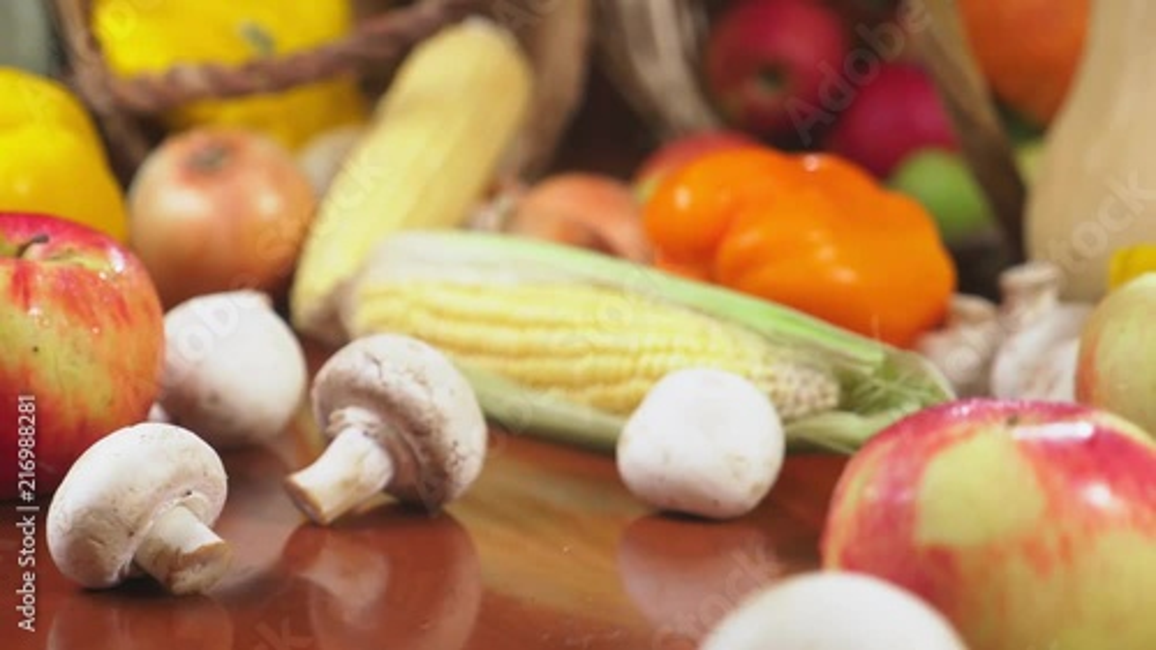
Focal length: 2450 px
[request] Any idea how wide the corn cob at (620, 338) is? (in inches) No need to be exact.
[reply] 2
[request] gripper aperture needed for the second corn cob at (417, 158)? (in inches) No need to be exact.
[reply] 2
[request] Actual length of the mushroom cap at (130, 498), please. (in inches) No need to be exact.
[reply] 2
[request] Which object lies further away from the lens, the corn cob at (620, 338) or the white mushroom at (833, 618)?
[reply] corn cob
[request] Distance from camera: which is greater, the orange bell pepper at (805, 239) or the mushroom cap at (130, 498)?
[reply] orange bell pepper
